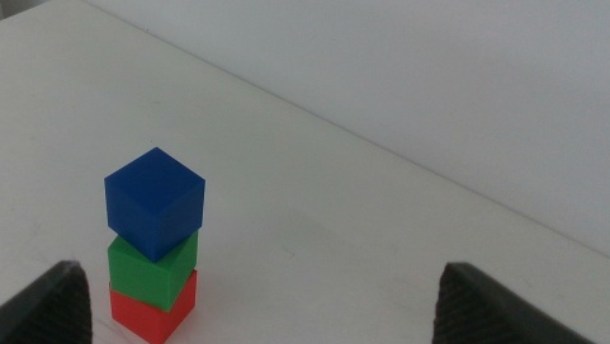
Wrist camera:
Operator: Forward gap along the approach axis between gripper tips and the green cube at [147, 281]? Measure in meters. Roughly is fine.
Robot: 0.26 m forward.
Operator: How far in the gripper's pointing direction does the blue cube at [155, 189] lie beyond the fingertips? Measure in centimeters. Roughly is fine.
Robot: About 26 cm.
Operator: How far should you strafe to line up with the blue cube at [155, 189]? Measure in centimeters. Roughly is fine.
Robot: That's 6 cm left.
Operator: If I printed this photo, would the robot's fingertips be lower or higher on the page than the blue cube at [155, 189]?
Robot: In the photo, the robot's fingertips appear lower than the blue cube at [155, 189].
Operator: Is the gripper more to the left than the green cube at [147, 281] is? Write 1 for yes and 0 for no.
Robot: 0
